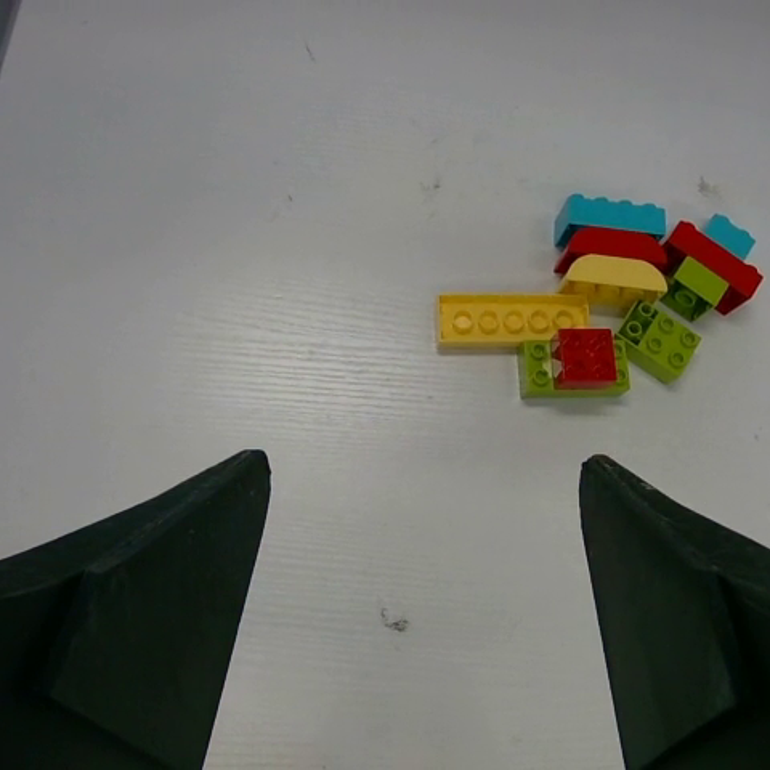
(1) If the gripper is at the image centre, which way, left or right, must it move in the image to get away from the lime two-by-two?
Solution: left
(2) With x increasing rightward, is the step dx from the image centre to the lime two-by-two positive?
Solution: yes
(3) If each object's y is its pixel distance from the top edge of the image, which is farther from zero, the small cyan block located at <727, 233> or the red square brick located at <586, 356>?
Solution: the red square brick
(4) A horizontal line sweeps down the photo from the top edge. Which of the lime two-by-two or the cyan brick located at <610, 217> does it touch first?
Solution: the cyan brick
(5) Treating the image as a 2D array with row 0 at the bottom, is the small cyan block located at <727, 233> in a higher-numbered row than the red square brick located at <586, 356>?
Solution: yes
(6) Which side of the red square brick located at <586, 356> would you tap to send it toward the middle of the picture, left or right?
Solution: right
